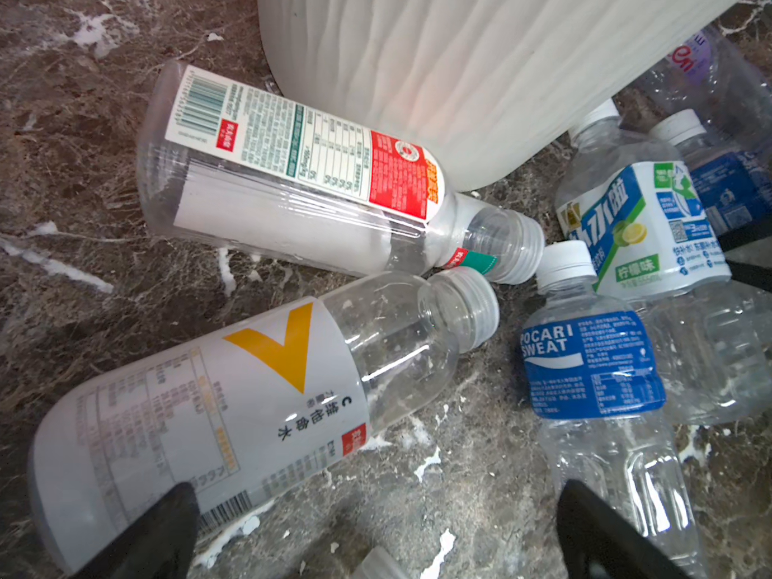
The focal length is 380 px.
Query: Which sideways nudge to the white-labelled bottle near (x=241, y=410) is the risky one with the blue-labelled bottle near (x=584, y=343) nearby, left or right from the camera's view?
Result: right
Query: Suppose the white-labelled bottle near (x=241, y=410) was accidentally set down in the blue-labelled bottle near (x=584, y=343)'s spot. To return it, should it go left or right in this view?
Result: left
